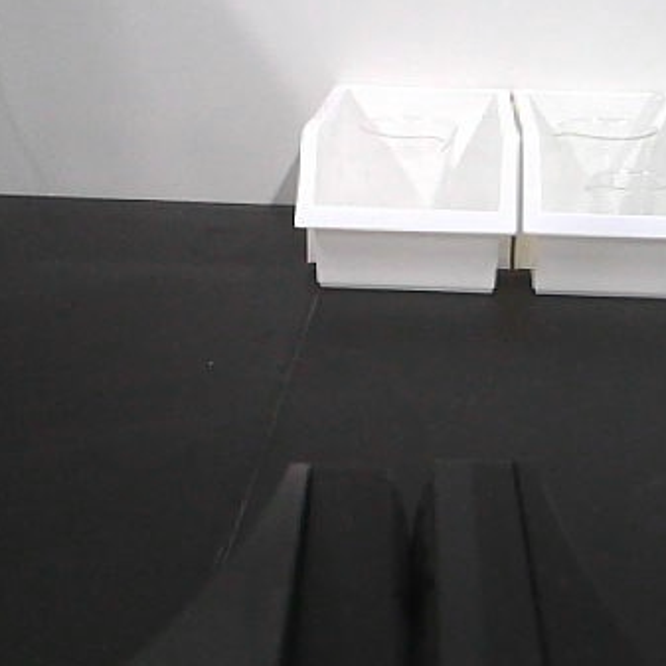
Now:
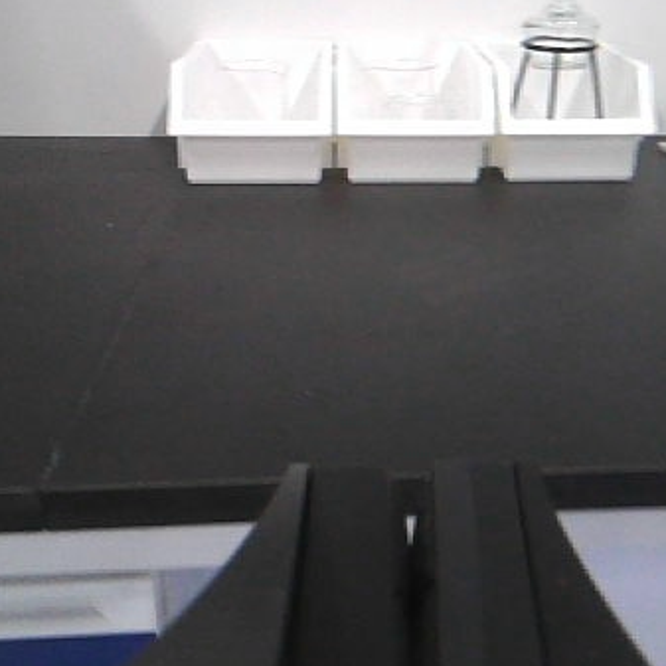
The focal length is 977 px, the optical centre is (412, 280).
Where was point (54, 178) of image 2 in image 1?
[145, 273]
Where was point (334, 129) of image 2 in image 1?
[520, 225]
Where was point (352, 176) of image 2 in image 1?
[539, 284]
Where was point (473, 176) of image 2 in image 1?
out of view
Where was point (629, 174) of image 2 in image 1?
out of view
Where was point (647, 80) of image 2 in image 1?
out of view
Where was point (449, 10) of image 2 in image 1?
out of view
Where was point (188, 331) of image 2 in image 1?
hidden
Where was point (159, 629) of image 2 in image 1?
out of view
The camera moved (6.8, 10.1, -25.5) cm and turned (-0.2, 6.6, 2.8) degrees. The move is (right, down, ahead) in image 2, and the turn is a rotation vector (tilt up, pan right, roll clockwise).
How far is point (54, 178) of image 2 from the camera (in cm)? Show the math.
Same point in image 1: (145, 273)
Lens distortion: small
Corrected for the turn = (145, 273) rotated by (0.2, -6.6, -2.8) degrees = (19, 286)
Parallax in y = 286 − 178 = 108 px
Pixels from centre = 286 − 280 = 6 px
Depth = (focal length × move down − pixels from centre × move ahead) ÷ parallax = (977 × 10.1 − 6 × (-25.5)) ÷ 108 = (9867.7 − (-153)) ÷ 108 = 10020.7 ÷ 108 = 92.8 cm
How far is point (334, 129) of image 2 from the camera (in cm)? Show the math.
Same point in image 1: (520, 225)
Lens distortion: small
Corrected for the turn = (520, 225) rotated by (0.2, -6.6, -2.8) degrees = (404, 219)
Parallax in y = 219 − 129 = 90 px
Pixels from centre = 219 − 280 = -61 px
Depth = (focal length × move down − pixels from centre × move ahead) ÷ parallax = (977 × 10.1 − (-61) × (-25.5)) ÷ 90 = (9867.7 − 1555.5) ÷ 90 = 8312.2 ÷ 90 = 92.4 cm
